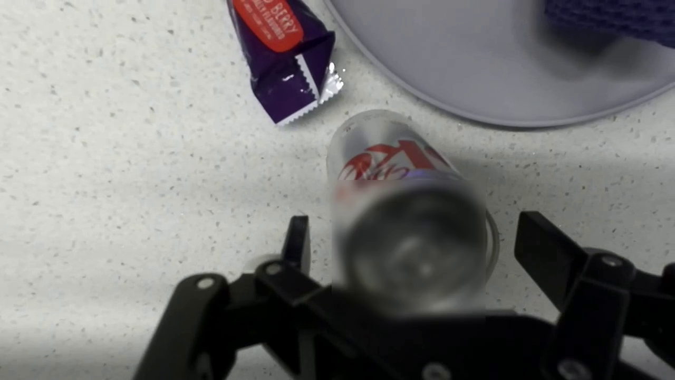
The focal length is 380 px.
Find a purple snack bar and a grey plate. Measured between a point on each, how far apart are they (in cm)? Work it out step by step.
Purple snack bar: at (287, 68), depth ≈ 17.7 cm
Grey plate: at (474, 90), depth ≈ 20.2 cm
Offset across the image ≈ 9.5 cm
Depth offset = 20.2 - 17.7 = 2.5 cm
Distance = √(offset across the image² + depth offset²) = √(9.5² + 2.5²) = 9.8 cm
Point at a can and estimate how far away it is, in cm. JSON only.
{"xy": [387, 153], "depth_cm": 15.1}
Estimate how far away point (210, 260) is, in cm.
24.7
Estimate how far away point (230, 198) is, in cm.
23.0
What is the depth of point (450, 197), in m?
0.126
